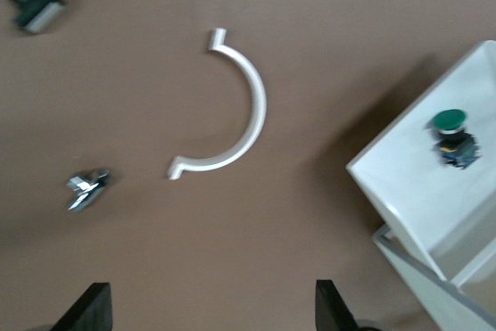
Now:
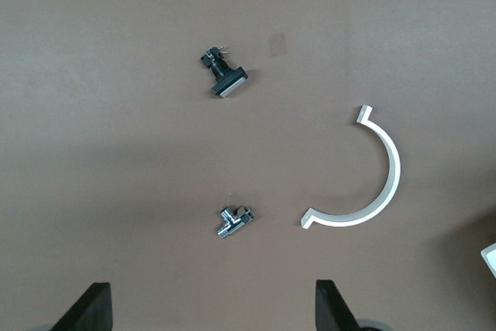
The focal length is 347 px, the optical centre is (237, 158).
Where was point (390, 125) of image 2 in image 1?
[247, 49]
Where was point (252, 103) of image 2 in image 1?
[80, 39]
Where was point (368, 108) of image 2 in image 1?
[222, 31]
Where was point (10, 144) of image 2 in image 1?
out of view
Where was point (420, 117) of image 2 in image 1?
[276, 37]
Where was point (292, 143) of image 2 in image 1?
[140, 83]
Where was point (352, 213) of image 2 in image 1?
[224, 152]
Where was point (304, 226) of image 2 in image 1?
[173, 177]
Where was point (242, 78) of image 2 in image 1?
[56, 6]
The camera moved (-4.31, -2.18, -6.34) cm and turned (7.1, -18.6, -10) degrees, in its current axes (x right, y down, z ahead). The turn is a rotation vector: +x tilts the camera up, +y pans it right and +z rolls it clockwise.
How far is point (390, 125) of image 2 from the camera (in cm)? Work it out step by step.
Same point in image 1: (247, 49)
Lens distortion: small
Corrected for the turn = (247, 49) rotated by (-7.1, 18.6, 10) degrees = (379, 102)
Disparity in y = 102 − 125 = -23 px
Pixels from centre = 102 − 158 = -56 px
Depth = (focal length × move down − pixels from centre × move ahead) / disparity = (347 × (-2.18) − (-56) × (-6.34)) / (-23) = (-756.46 − 355.04) / (-23) = -1111.5 / (-23) = 48.3 cm
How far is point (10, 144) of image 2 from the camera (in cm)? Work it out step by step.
Same point in image 1: out of view, so can't triangulate
Estimated depth ≈ 53.0 cm
